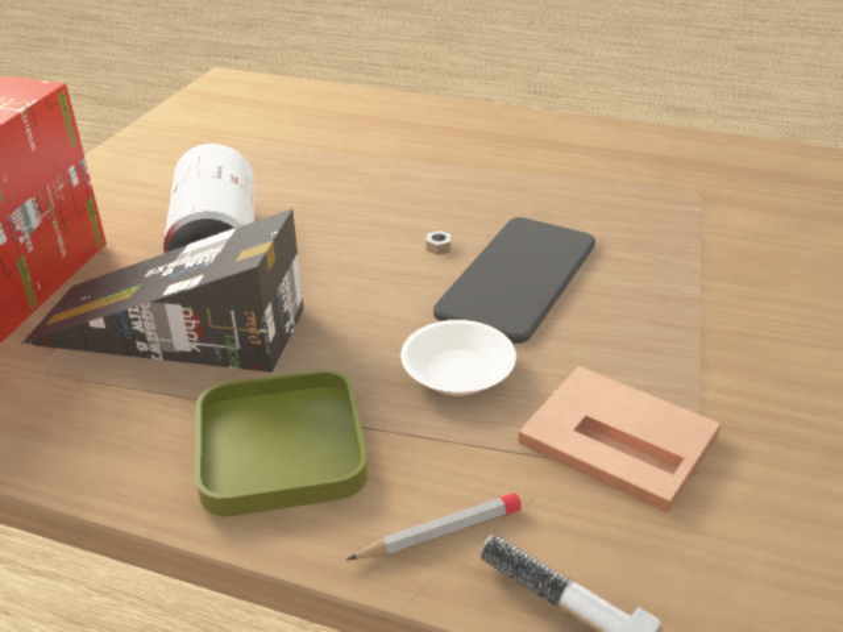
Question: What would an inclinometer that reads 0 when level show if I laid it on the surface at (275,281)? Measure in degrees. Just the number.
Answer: 90

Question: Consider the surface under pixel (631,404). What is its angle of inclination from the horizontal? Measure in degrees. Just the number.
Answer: 0

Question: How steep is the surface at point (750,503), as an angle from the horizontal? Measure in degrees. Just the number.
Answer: 0

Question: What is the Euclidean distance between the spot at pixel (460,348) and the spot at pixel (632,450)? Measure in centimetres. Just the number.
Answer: 14.1

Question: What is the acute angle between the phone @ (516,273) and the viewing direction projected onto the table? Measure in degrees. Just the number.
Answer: 28

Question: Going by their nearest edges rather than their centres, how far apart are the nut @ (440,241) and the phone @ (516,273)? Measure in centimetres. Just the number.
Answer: 2.6

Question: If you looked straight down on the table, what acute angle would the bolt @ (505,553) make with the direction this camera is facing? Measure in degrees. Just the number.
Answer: 50

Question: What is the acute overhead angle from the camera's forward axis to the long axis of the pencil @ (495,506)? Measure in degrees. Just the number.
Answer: 68

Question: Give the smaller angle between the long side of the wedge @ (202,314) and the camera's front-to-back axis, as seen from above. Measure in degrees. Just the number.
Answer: 79

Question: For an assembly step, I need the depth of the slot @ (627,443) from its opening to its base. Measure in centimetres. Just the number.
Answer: 0.9

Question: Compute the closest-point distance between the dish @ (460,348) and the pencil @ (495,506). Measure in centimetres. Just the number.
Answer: 8.0

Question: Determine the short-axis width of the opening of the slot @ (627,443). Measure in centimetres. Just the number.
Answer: 1.7

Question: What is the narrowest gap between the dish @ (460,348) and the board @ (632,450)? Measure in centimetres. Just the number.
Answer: 3.0

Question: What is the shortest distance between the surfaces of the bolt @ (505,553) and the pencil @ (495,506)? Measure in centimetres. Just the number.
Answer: 1.9

